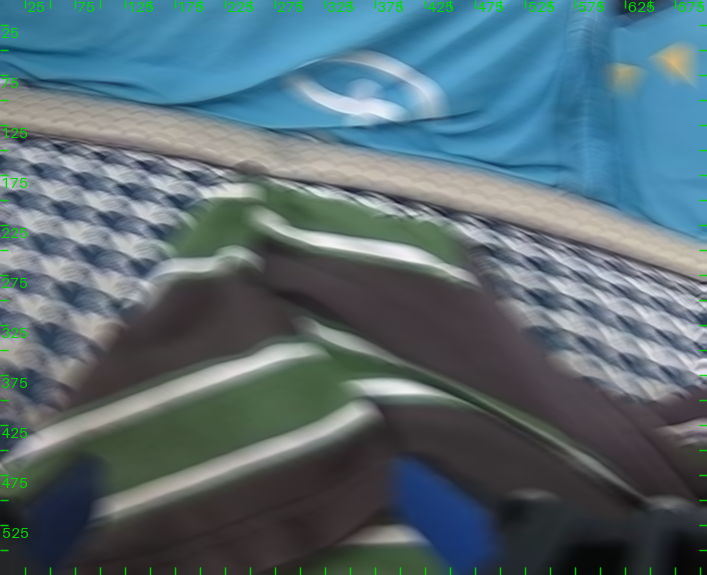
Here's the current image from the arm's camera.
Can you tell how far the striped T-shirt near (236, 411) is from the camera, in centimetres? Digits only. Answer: 19.7
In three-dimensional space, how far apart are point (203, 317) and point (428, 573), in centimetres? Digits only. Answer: 11.8
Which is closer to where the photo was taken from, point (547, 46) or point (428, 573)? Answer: point (428, 573)
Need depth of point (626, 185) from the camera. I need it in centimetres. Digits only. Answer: 32.4
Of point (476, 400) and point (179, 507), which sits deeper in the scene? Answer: point (476, 400)
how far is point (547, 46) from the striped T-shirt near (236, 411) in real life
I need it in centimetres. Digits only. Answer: 23.4
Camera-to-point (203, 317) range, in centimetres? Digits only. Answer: 21.3
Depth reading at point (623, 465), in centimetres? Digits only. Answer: 19.7
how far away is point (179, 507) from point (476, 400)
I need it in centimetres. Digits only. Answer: 10.7
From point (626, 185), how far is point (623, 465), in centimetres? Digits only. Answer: 18.2
